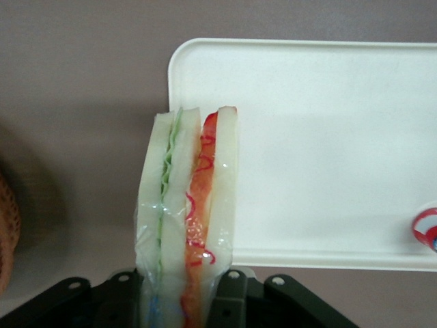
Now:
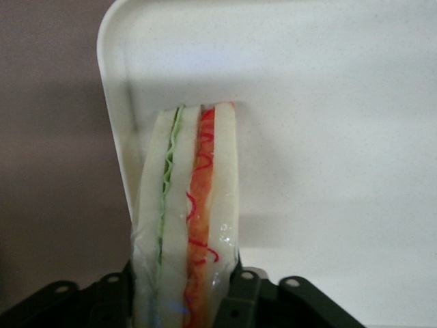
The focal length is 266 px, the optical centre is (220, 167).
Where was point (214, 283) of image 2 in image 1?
moved
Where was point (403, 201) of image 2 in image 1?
[336, 167]
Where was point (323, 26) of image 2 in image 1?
[293, 65]
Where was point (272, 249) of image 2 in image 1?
[258, 196]
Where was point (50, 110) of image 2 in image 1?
[129, 99]
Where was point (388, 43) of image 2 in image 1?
[326, 76]
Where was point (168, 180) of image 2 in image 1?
moved
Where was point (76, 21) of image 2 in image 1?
[155, 50]
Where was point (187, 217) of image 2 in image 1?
moved
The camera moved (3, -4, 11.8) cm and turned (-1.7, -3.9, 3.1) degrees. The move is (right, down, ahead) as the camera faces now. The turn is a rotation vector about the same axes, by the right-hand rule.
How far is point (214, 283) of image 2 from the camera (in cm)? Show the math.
In image 1: it moved, so can't triangulate
Depth by eye ≈ 10.9 cm
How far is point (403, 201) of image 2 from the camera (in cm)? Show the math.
In image 1: (336, 167)
Lens distortion: small
Without the rotation = (336, 167) rotated by (1.7, 3.9, -3.1) degrees = (358, 152)
Shift in y = 152 - 201 = -49 px
Pixels from centre = 152 - 167 = -15 px
Depth = (focal length · move down - pixels from centre · move ahead) / shift = (266 · (-4) - (-15) · 11.8) / (-49) = (-1064 - (-177)) / (-49) = -887 / (-49) = 18.1 cm
